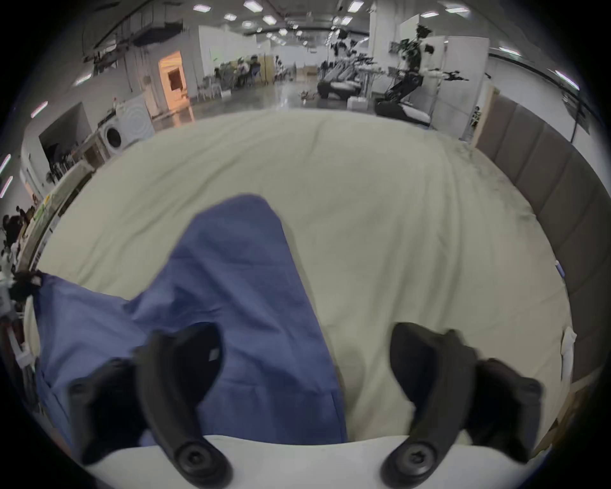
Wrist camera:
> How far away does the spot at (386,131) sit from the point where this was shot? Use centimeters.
45.3 cm from the camera.
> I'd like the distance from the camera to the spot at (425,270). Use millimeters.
The camera is 173 mm from the spot at (425,270).
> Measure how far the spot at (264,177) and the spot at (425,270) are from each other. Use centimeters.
I get 26.1 cm.
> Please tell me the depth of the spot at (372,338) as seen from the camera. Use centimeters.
About 13.4 cm from the camera.
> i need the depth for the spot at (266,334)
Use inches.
Roughly 5.3 in from the viewpoint.
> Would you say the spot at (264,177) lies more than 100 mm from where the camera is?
Yes
